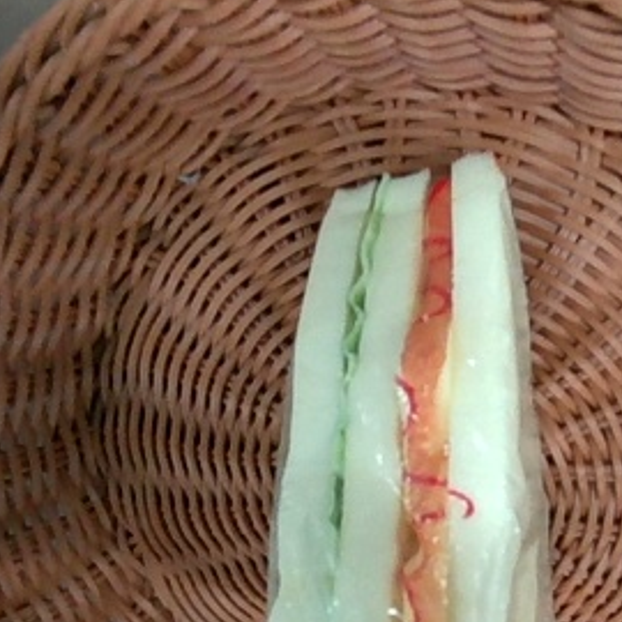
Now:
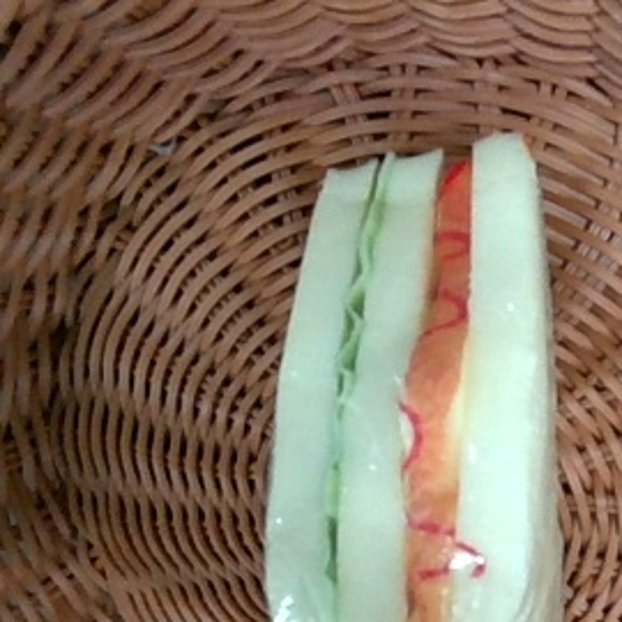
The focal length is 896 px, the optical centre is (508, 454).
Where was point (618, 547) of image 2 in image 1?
[598, 511]
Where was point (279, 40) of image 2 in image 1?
[289, 82]
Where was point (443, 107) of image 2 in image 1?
[430, 133]
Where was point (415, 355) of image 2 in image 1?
[409, 339]
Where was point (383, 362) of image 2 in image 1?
[382, 346]
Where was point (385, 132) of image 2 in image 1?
[381, 156]
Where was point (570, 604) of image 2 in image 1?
[558, 565]
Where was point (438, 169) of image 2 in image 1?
[426, 185]
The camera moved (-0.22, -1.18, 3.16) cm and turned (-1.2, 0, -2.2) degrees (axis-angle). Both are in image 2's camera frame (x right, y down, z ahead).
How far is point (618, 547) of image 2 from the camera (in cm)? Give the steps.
Match in image 1: (598, 511)
Lens distortion: small
With the camera's turn undone = (598, 511) rotated by (1.2, 0, 2.2) degrees = (596, 496)
Shift in y = 496 − 547 = -51 px
Pixels from centre = 496 − 454 = 42 px
Depth = (focal length × move down − pixels from centre × move ahead) ÷ shift = (896 × (-1.18) − 42 × 3.16) ÷ (-51) = (-1057.28 − 132.72) ÷ (-51) = -1190 ÷ (-51) = 23.3 cm
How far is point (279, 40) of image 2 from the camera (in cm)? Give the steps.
Match in image 1: (289, 82)
Lens distortion: small
With the camera's turn undone = (289, 82) rotated by (1.2, 0, 2.2) degrees = (302, 52)
Shift in x = 302 − 279 = 23 px
Pixels from centre = 302 − 508 = -206 px
Depth = (focal length × move right − pixels from centre × move ahead) ÷ shift = (896 × (-0.22) − (-206) × 3.16) ÷ 23 = (-197.12 − (-650.96)) ÷ 23 = 453.84 ÷ 23 = 19.7 cm
